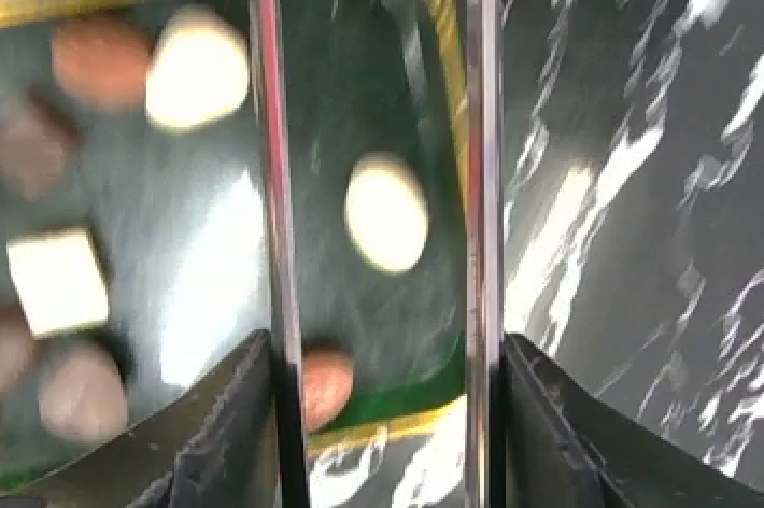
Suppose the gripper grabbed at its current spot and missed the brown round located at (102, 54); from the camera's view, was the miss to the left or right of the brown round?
Right

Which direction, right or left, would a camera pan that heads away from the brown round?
Right

